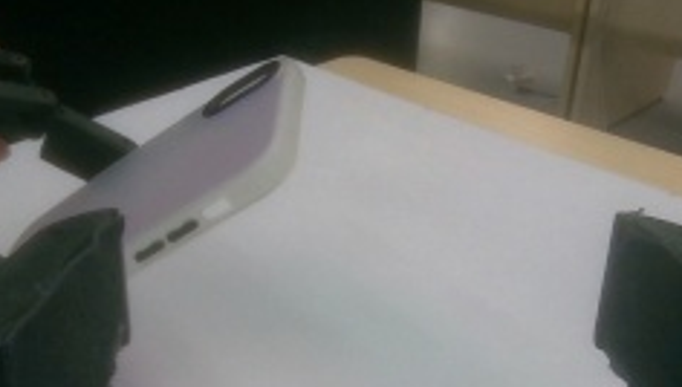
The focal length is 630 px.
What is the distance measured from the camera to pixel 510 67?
7.888ft

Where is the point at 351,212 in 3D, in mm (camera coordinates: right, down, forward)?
(6, 12, 398)

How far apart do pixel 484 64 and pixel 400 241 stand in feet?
7.178

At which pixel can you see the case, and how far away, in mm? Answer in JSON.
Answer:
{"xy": [186, 166], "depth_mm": 191}

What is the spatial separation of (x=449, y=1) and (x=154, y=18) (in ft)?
3.653

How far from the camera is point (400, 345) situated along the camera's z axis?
0.298m

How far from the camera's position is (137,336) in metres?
0.304

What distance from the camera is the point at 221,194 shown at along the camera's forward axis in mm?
162

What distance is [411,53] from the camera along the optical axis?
4.896ft

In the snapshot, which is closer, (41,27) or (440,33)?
(41,27)

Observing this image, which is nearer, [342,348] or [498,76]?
[342,348]

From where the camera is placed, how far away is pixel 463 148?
469 mm

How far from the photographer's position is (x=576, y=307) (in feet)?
1.042

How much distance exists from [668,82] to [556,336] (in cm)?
215.6

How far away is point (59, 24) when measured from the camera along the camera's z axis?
94.5 centimetres

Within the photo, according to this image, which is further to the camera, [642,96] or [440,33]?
[440,33]

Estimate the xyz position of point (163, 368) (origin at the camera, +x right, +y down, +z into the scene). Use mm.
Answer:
(-83, 81, 286)

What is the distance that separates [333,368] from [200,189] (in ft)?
0.478
